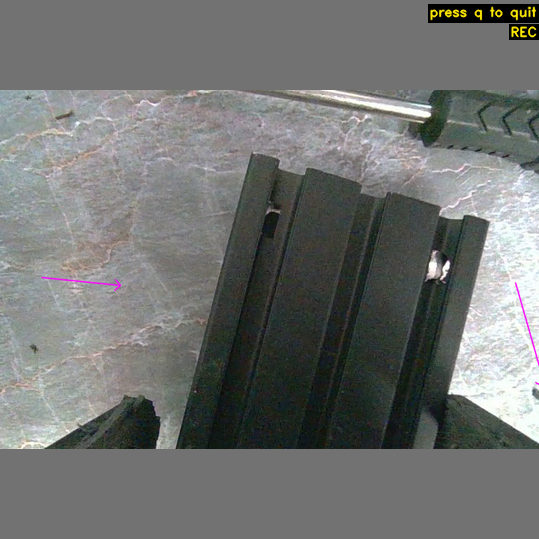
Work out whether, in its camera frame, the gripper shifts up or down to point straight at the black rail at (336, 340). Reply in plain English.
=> It has to go up to point at the black rail at (336, 340).
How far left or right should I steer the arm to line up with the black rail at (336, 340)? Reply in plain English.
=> Probably 0.009 metres to the right.
